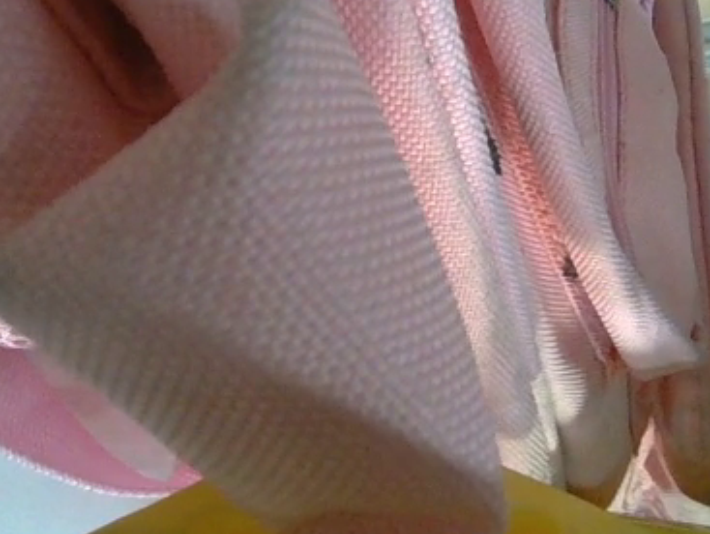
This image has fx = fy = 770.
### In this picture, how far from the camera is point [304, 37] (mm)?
It's 59mm away.

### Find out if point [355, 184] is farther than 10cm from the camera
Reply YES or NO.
NO

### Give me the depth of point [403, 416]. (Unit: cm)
6.2cm, roughly.

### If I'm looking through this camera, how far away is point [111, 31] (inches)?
Estimated at 2.6in.

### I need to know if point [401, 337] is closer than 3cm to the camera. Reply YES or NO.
NO

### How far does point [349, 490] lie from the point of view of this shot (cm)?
About 6.3cm.

